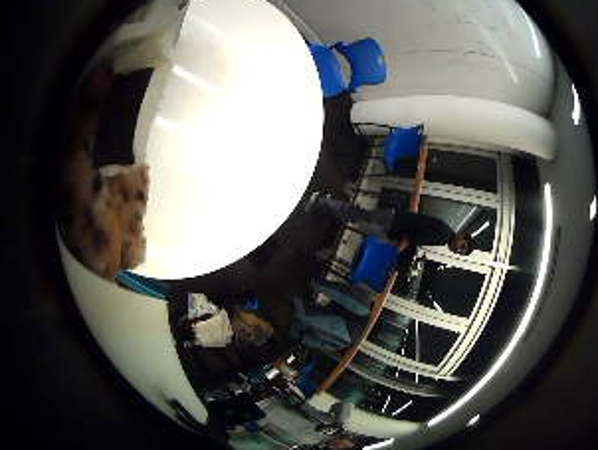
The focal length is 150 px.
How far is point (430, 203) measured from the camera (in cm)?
194.2

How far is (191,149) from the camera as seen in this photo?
0.336m

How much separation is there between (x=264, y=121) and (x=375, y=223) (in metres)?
1.265

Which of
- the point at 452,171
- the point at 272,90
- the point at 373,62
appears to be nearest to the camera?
the point at 272,90

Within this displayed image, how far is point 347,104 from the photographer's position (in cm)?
168.6

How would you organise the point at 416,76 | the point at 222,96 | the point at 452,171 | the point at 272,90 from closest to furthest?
the point at 222,96 < the point at 272,90 < the point at 416,76 < the point at 452,171

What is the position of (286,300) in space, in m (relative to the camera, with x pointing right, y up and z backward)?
(-0.200, -1.047, -2.028)

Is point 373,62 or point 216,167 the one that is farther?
point 373,62

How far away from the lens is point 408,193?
2.125m

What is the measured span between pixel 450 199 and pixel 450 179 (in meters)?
0.548

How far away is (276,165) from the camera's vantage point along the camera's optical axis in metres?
0.528

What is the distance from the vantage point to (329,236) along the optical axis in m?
2.334

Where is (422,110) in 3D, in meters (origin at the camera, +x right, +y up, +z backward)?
(1.421, 1.283, -1.005)

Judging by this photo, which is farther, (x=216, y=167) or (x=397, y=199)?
(x=397, y=199)

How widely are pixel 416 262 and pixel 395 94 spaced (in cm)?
214.1

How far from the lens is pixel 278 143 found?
1.638 ft

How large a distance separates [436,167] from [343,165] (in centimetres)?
194.0

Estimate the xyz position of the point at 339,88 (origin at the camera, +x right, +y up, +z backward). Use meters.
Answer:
(0.306, 1.141, -0.892)

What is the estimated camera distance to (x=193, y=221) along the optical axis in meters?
0.410

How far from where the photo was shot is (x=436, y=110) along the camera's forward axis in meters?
0.883

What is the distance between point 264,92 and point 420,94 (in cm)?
204.8

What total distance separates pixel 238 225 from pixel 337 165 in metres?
1.847

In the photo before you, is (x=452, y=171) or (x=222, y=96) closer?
(x=222, y=96)
